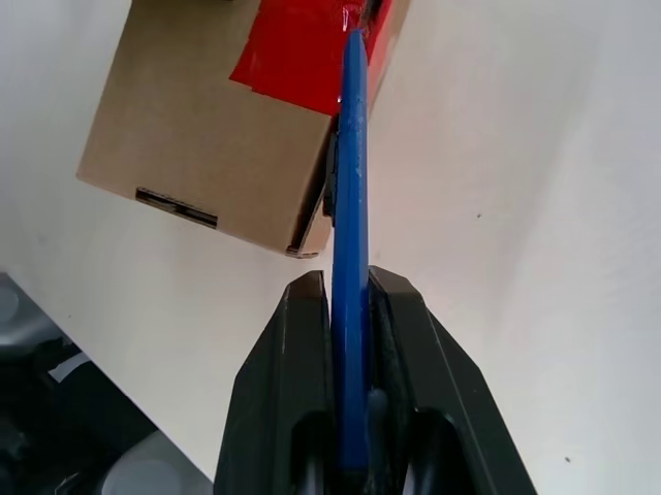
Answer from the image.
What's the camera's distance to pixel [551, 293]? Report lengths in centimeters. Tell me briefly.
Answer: Along the camera's viewing axis, pixel [551, 293] is 17.9 cm out.
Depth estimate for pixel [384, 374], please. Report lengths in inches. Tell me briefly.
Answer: The camera is separated from pixel [384, 374] by 2.6 in.
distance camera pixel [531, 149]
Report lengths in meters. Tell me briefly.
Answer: Along the camera's viewing axis, pixel [531, 149] is 0.181 m out.
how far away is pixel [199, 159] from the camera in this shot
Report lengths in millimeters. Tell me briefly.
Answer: The distance from the camera to pixel [199, 159] is 121 mm.
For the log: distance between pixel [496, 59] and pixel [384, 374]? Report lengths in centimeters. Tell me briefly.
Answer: distance from pixel [496, 59] to pixel [384, 374] is roughly 17.2 cm
